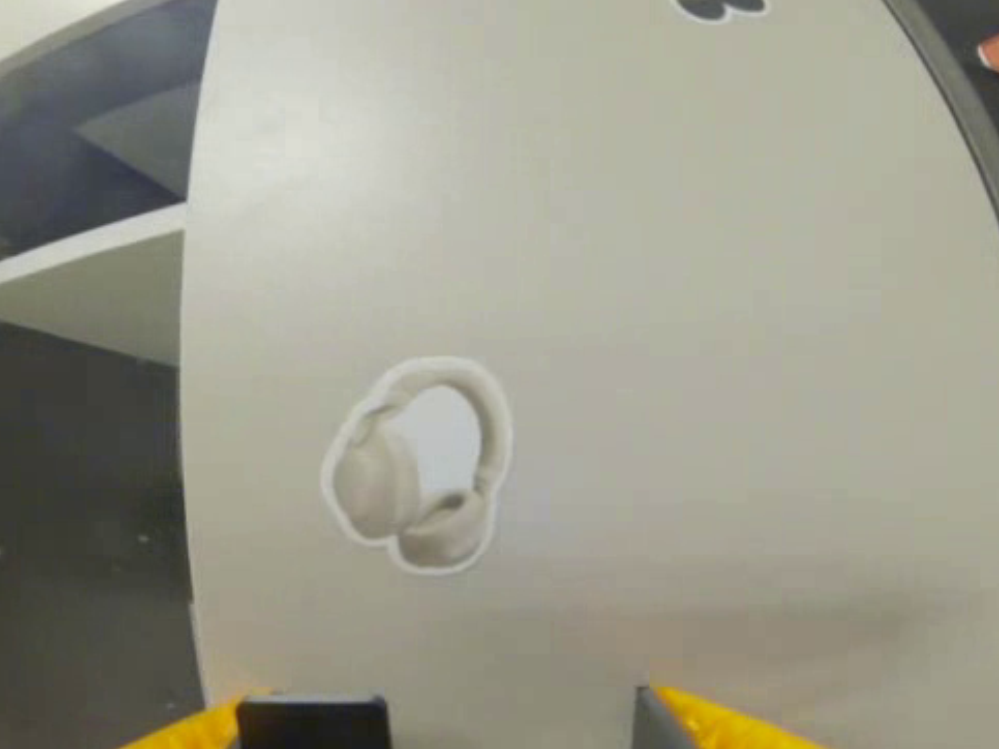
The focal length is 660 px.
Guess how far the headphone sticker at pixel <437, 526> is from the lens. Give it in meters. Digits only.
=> 0.162
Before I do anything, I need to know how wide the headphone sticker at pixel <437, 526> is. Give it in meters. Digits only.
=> 0.044
